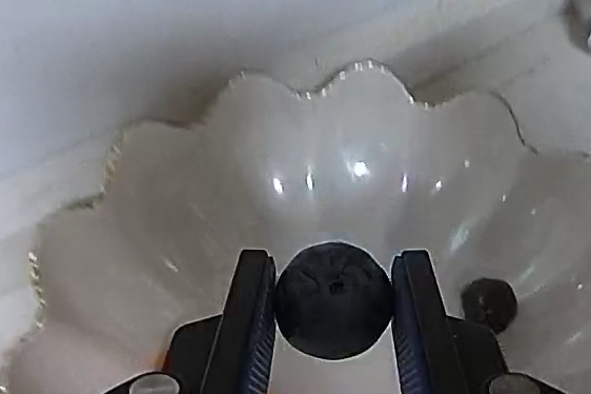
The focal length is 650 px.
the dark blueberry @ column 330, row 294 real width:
21mm
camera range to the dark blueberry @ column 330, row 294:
112mm
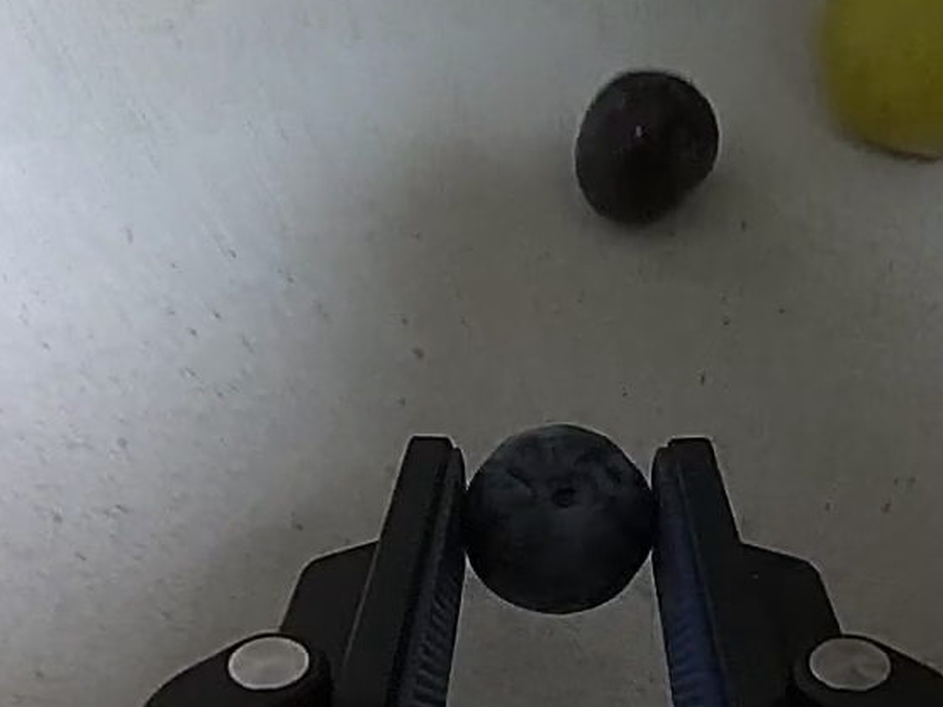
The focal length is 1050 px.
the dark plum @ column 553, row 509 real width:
21mm
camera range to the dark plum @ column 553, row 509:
112mm
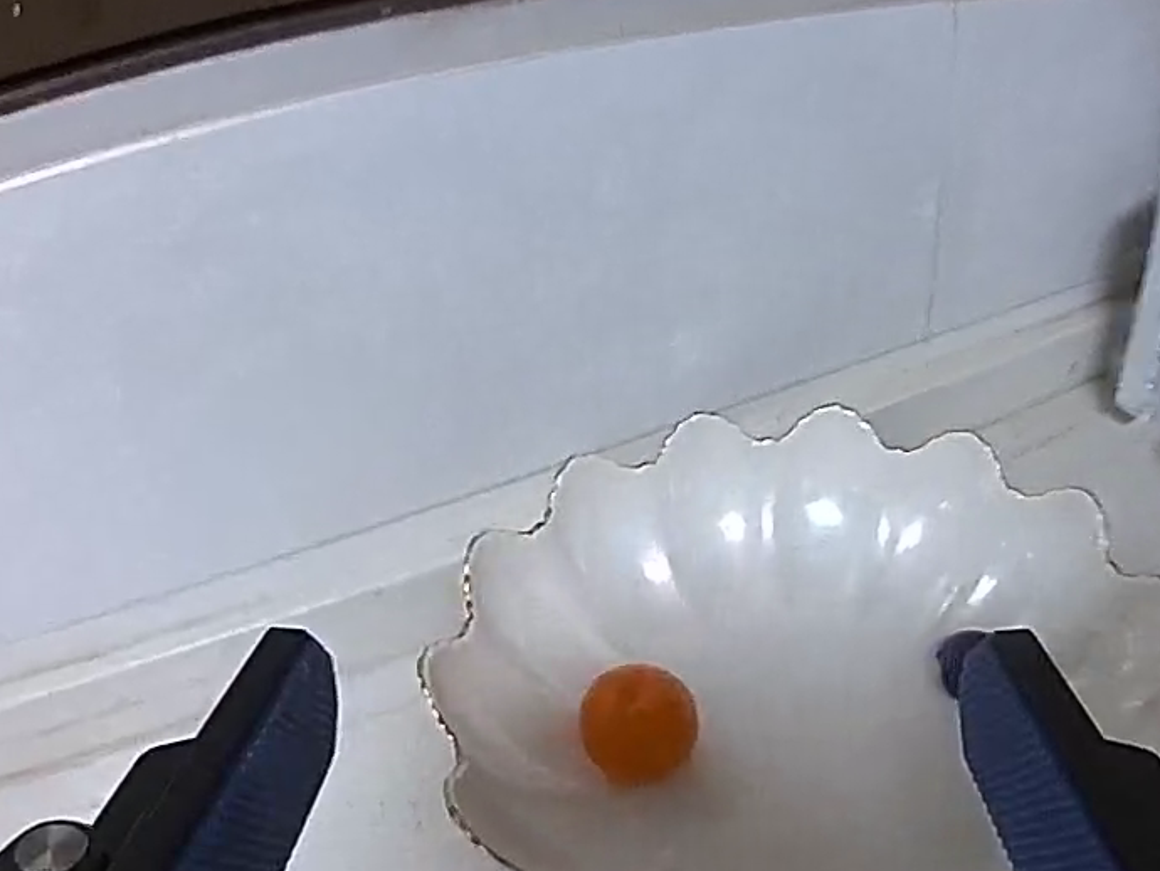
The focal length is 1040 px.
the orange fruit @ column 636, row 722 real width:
44mm
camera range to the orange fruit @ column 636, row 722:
369mm
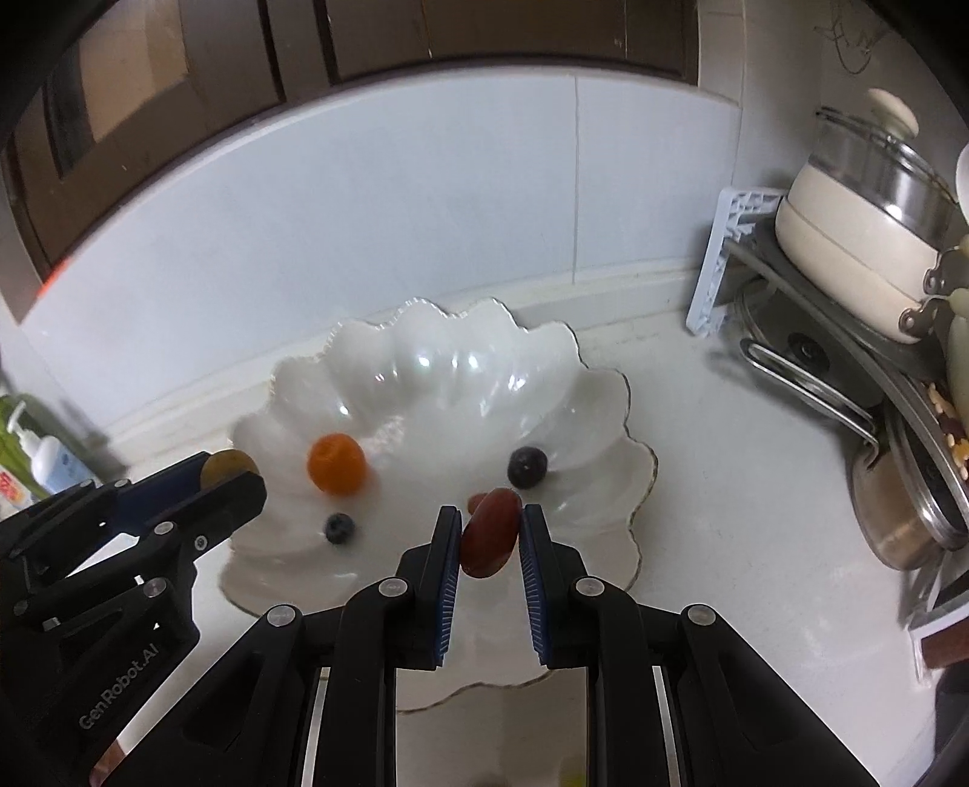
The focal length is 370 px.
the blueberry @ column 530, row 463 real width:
26mm
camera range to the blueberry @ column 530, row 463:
245mm
